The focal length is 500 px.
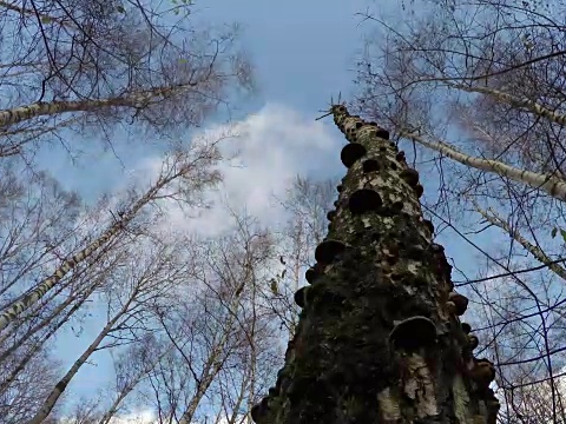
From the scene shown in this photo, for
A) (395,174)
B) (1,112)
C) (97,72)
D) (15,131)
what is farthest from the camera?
(15,131)

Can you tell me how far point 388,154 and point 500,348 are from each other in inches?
72.6

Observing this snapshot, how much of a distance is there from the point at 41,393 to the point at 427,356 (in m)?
15.3

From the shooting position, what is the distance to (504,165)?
4859mm

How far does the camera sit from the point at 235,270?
9.00 metres

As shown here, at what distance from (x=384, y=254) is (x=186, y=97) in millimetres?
6362

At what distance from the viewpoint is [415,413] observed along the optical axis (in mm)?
1106

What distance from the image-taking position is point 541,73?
396cm

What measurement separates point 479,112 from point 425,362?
8067 mm

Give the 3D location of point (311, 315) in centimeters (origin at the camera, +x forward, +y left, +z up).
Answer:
(157, -9, -33)

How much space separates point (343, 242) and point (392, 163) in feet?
3.54

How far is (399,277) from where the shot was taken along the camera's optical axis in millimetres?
1642

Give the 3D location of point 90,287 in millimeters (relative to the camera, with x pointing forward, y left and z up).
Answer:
(10883, 4124, -1632)

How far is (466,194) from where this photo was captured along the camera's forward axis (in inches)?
170

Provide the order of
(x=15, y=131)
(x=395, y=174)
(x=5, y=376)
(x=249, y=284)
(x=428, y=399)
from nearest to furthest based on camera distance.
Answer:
(x=428, y=399) → (x=395, y=174) → (x=15, y=131) → (x=249, y=284) → (x=5, y=376)

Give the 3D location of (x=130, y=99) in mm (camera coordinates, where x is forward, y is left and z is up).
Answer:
(5970, 1797, 1329)

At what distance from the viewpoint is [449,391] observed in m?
1.21

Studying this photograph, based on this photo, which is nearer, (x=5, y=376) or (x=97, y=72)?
(x=97, y=72)

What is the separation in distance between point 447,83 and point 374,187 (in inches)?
182

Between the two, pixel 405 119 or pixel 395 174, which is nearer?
pixel 395 174

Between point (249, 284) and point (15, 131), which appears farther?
point (249, 284)

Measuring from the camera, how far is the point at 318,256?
1862mm

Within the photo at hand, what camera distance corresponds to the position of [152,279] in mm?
11427
